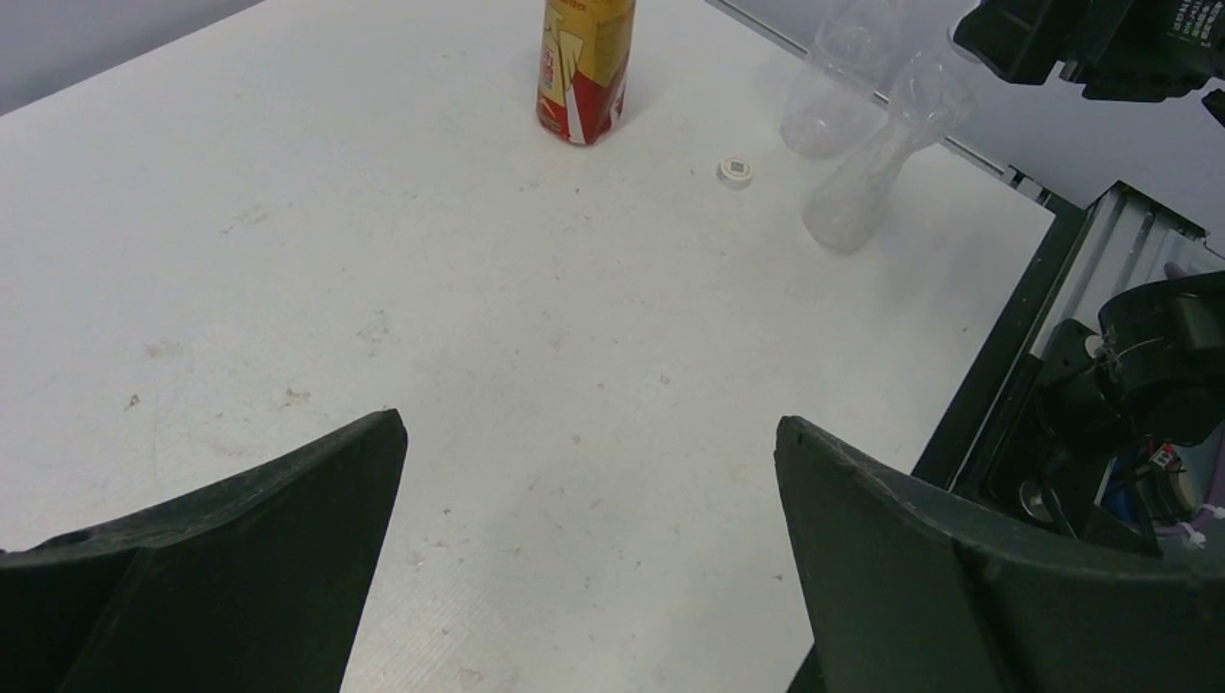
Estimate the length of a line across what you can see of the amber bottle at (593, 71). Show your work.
True span: about 6.7 cm
Opposite edges: (540, 67), (624, 74)
Span in the image = sqrt((624 - 540)^2 + (74 - 67)^2) = 84 px
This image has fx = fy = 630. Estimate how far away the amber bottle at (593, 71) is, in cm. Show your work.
Depth = focal length * true span / span in the image = 630 * 6.7 / 84 = 50.2 cm
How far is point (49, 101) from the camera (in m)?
0.49
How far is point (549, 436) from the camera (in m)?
0.42
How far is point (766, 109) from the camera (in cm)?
60.8
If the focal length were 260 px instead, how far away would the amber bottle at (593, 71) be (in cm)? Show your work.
Depth = focal length * true span / span in the image = 260 * 6.7 / 84 = 20.7 cm
